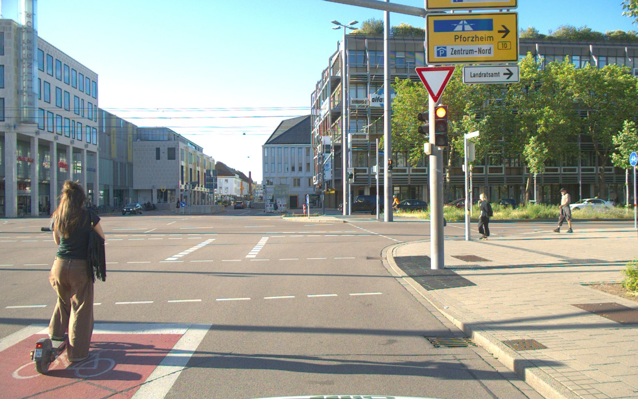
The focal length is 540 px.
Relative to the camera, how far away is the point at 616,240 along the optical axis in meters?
16.6

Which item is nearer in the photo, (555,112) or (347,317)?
(347,317)

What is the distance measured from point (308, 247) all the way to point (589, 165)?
64234 mm

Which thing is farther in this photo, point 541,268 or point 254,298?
point 541,268

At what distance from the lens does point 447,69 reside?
11174 mm

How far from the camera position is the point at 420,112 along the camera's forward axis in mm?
58099

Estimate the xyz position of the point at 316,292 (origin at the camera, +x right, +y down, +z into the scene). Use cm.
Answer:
(-12, 148, 865)

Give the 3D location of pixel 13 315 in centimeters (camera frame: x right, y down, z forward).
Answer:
(-394, 145, 682)

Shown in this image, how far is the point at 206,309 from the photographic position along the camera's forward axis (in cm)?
738

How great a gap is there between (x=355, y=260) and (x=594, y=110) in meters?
58.2

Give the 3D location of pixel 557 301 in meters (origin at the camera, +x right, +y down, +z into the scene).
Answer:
(3.24, 1.40, 7.47)

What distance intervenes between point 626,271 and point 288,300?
523 centimetres

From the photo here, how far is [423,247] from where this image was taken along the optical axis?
15.9 m

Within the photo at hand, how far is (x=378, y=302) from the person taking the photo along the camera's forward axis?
7.86 metres

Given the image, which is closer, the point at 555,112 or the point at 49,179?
the point at 555,112

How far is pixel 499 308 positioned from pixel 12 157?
65012 mm

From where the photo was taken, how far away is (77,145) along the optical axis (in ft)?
255

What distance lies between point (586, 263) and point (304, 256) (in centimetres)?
645

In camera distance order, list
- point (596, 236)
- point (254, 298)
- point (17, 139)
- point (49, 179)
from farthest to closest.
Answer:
point (49, 179), point (17, 139), point (596, 236), point (254, 298)

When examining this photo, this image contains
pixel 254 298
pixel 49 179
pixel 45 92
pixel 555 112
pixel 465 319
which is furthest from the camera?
pixel 49 179

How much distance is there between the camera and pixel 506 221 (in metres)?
29.2

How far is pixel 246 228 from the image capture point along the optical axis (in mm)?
24877

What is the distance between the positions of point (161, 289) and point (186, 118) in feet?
95.3
